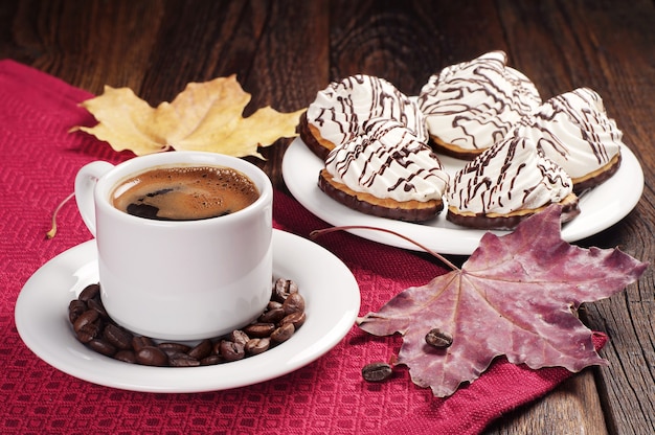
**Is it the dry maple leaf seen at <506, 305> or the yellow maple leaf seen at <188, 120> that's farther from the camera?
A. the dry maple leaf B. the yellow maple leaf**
B

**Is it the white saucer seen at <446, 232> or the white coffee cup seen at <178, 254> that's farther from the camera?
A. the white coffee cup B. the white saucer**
B

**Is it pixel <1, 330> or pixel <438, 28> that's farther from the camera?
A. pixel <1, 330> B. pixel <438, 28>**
B

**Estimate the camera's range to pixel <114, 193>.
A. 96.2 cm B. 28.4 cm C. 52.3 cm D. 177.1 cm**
C

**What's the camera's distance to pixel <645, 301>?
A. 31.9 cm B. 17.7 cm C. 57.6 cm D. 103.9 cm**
C

